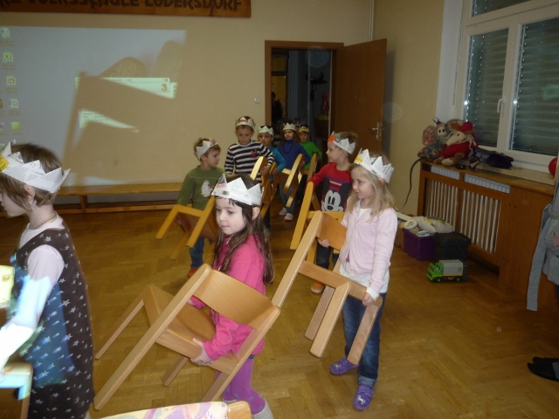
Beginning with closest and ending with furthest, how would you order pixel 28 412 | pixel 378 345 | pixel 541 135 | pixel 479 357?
pixel 28 412 < pixel 378 345 < pixel 479 357 < pixel 541 135

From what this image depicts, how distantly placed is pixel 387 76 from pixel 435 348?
3892 mm

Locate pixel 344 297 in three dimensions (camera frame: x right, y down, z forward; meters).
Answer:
(0.21, 0.29, 1.43)

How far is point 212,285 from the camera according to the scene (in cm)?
118

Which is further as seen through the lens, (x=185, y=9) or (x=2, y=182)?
(x=185, y=9)

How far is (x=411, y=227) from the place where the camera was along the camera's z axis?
4086 millimetres

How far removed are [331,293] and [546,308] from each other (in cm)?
216

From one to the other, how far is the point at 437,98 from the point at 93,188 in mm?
4350

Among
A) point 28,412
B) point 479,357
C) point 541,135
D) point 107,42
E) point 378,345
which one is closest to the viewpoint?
point 28,412

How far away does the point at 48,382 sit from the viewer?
49.8 inches

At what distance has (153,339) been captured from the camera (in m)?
1.15

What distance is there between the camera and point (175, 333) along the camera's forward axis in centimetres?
123

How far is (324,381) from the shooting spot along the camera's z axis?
7.41 ft

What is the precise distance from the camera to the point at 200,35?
5.77m

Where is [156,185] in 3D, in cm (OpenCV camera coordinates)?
(-166, -33, 593)

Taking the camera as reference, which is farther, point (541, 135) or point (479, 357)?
point (541, 135)

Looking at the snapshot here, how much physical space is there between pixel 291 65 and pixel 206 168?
6.52 meters

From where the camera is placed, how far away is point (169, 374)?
2035 millimetres

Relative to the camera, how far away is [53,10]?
5363 millimetres

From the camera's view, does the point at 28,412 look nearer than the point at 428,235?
Yes

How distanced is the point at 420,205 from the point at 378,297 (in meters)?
3.08

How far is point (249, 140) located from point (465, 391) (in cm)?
295

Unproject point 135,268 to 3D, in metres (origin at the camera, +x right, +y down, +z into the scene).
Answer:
(-1.25, 0.51, 3.79)
